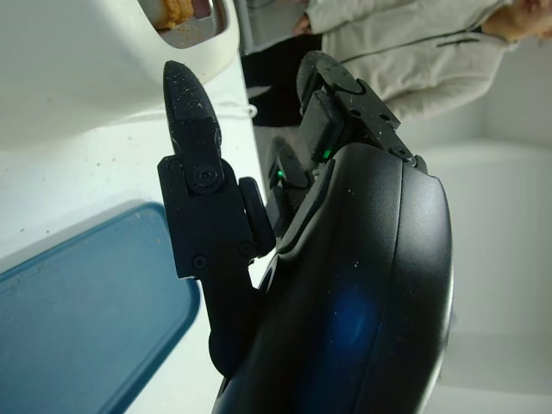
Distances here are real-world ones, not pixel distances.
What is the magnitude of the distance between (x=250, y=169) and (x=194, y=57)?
39.8cm

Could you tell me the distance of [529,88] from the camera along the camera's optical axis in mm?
2105

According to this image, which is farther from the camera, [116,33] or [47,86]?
[47,86]

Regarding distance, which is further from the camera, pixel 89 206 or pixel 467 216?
pixel 467 216

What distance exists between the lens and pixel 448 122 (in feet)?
8.00

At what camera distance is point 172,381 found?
29.5 centimetres

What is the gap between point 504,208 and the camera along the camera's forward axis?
2.36m

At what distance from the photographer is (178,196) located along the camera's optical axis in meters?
0.08

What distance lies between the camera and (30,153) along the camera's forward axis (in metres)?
0.19

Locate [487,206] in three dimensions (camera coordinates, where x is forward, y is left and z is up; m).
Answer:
(2.403, -2.074, -0.038)

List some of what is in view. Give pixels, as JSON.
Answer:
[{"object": "light jacket", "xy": [406, 53]}]

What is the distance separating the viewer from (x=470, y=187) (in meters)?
2.42

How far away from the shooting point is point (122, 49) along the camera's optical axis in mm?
99

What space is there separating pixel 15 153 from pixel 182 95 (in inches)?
7.10

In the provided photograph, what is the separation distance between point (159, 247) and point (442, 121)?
2.93m

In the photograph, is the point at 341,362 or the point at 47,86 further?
the point at 47,86

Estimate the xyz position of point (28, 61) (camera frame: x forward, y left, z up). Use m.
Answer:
(0.106, 0.101, 0.060)

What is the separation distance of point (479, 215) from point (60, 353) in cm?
314.2
